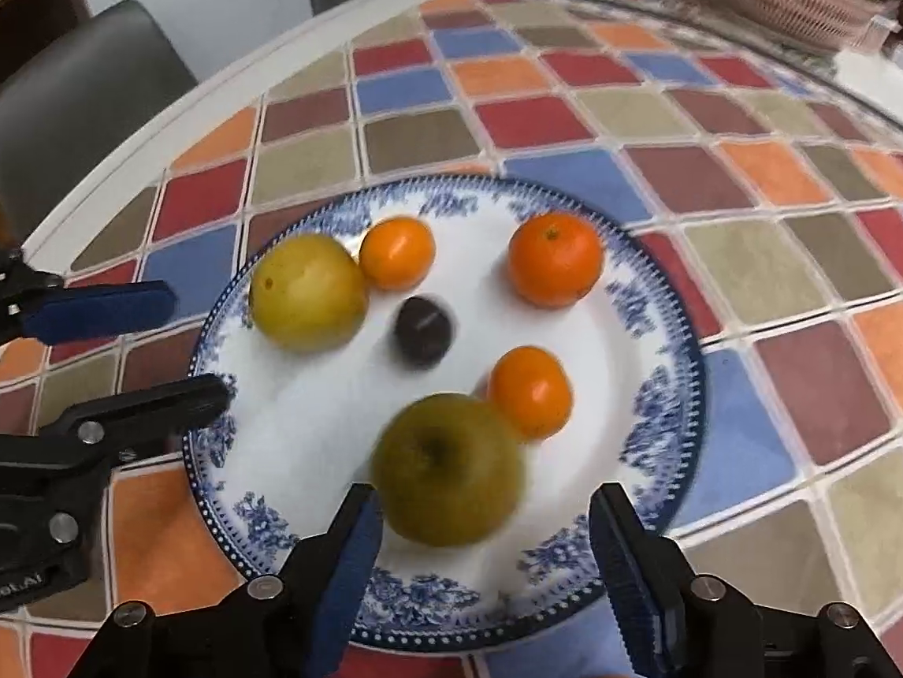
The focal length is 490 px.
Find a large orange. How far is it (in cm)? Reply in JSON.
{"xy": [555, 249], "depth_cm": 18.8}
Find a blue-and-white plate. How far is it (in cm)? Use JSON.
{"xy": [270, 474], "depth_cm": 17.2}
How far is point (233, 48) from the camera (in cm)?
77.8
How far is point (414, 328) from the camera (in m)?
0.176
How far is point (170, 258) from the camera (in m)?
0.244
